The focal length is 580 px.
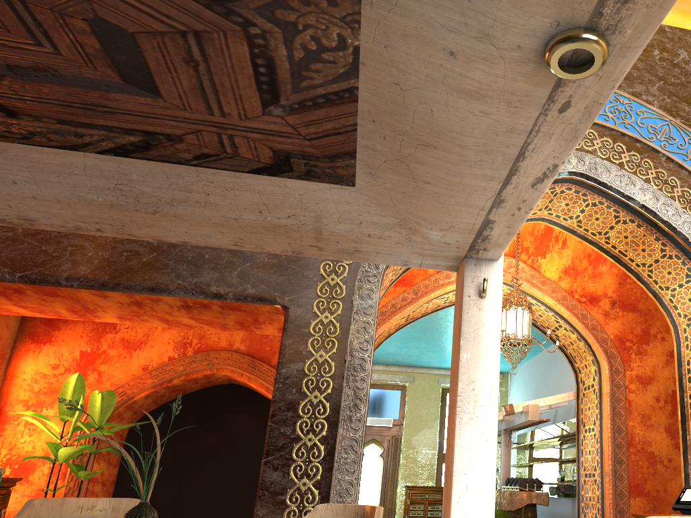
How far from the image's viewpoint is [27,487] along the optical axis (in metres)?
7.74

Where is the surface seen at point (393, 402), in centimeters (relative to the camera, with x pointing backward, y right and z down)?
(-1577, 135, 394)

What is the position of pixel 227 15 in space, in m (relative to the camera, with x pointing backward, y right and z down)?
(-1.85, -0.33, -0.70)

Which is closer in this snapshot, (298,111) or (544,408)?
(298,111)

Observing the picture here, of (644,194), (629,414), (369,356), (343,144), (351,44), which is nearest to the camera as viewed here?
(351,44)

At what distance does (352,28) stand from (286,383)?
3.62 metres

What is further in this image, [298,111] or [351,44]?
[298,111]

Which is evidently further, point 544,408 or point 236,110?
point 544,408

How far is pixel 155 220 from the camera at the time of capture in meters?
3.09

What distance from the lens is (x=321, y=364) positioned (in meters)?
5.00

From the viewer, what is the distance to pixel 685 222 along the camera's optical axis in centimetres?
539

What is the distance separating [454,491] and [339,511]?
0.92m

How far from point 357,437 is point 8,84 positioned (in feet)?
10.9

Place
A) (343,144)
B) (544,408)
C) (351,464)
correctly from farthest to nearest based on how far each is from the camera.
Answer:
(544,408) → (351,464) → (343,144)

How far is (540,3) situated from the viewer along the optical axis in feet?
4.76

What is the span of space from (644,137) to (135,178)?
16.9 ft

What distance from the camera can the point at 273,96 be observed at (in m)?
2.18

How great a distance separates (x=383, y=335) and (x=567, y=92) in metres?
7.36

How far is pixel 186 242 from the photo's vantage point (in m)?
3.32

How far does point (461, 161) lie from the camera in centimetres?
219

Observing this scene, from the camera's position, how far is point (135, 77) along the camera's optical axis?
221cm

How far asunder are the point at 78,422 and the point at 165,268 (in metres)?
3.30

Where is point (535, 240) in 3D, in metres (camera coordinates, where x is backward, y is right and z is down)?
(-8.50, 2.88, -0.31)
